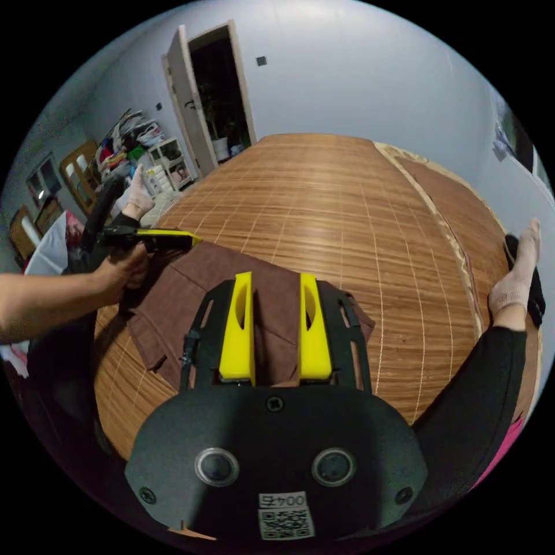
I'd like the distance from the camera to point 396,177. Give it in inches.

19.5 inches.

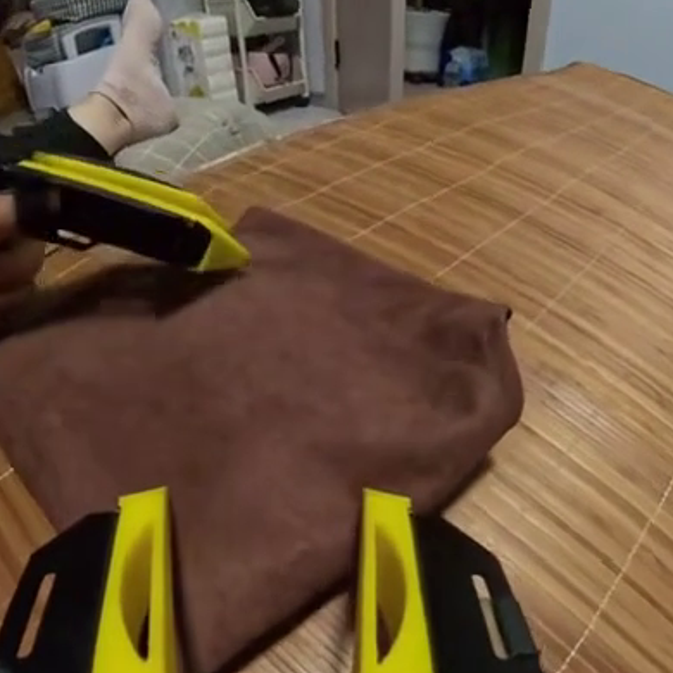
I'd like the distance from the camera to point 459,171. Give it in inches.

21.6 inches.

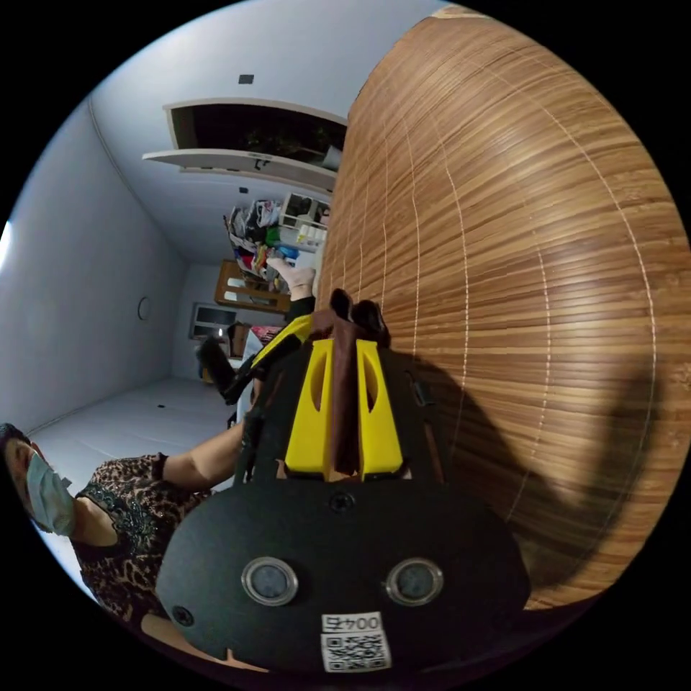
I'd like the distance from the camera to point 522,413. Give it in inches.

3.9 inches.

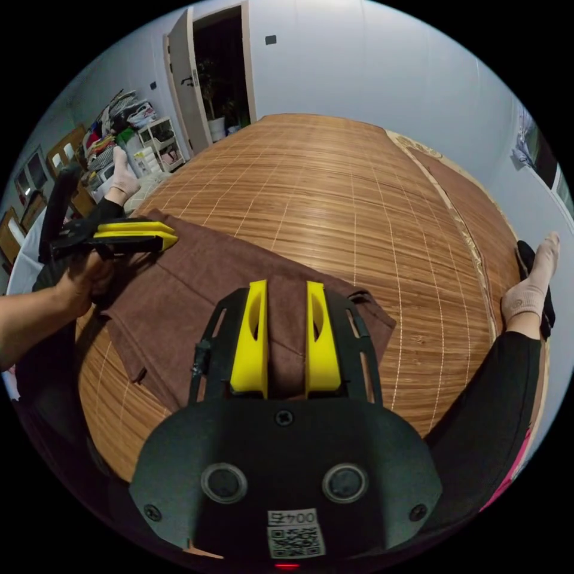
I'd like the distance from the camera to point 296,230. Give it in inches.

10.9 inches.

